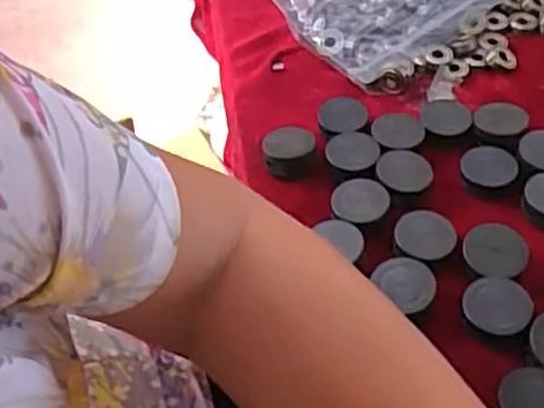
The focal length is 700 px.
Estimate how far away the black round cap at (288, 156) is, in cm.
44.2
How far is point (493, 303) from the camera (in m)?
0.349
